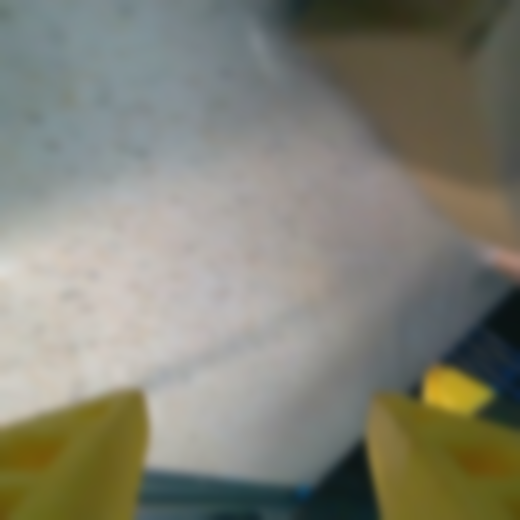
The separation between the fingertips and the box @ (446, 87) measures 101 mm.
